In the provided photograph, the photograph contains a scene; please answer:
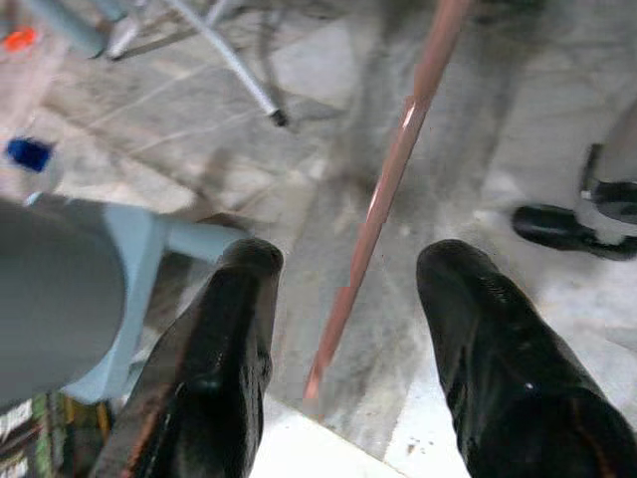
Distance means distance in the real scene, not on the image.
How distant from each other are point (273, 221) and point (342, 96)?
11.96 inches

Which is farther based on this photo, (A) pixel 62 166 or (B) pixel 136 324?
(A) pixel 62 166

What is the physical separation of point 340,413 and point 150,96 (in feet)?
2.830

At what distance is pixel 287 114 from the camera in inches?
34.47

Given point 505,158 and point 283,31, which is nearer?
point 505,158

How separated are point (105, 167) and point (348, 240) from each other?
661 mm

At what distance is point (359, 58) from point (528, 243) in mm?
509

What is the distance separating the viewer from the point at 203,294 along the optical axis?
7.4cm

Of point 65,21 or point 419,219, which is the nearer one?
point 419,219

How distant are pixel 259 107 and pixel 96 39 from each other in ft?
1.758

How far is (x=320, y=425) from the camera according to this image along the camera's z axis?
0.717 metres

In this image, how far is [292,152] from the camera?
2.802 ft

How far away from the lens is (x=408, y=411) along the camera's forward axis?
677mm

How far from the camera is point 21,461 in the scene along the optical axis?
28.51 inches

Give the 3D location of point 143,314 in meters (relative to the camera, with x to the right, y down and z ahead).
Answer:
(-0.270, 0.111, 0.605)

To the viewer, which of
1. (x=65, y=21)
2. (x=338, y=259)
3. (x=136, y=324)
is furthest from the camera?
(x=65, y=21)

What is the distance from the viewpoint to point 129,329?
577 millimetres

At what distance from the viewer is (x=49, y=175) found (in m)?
1.054

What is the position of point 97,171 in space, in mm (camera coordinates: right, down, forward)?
(-567, -174, 1004)

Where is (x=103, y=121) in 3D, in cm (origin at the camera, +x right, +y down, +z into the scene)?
(-56.8, -30.9, 103.2)

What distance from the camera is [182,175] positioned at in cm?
92.3

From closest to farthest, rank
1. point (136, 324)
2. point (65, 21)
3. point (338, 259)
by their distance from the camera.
1. point (136, 324)
2. point (338, 259)
3. point (65, 21)

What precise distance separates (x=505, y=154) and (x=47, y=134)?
115.3cm
